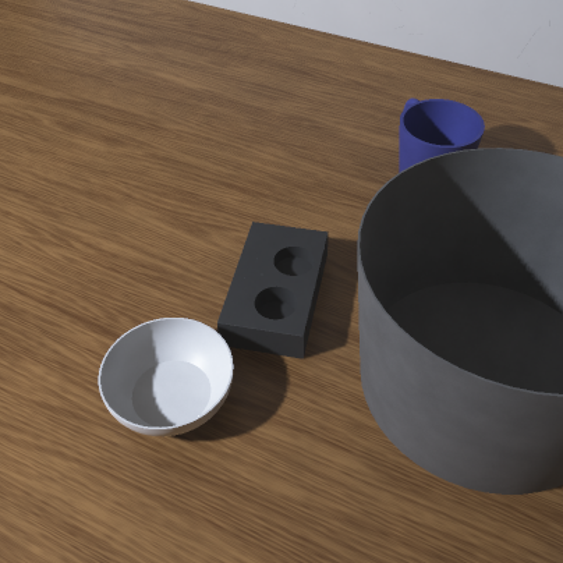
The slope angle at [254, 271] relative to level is 0 deg.
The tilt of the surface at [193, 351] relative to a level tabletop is 45 deg.
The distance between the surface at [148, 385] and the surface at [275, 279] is 14.2 cm.
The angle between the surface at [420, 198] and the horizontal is 85 deg.
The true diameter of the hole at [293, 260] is 3.7 cm.
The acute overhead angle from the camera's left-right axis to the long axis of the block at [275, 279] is 78 deg.
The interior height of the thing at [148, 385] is 3.3 cm.
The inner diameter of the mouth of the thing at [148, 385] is 10.2 cm.
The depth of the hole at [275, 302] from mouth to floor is 2.0 cm.
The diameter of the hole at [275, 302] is 3.7 cm.
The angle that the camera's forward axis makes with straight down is 42 deg.
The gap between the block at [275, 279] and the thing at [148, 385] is 1.0 cm.
